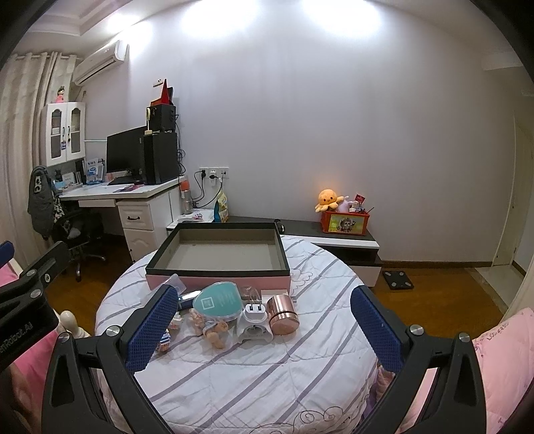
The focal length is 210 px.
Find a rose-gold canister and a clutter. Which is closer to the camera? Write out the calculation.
Rose-gold canister: at (280, 311), depth ≈ 29.2 cm
Clutter: at (329, 199), depth ≈ 133.9 cm
Depths: 29.2 < 133.9
Closer: rose-gold canister
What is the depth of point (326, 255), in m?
0.51
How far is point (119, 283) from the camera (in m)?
0.37
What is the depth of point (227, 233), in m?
0.57
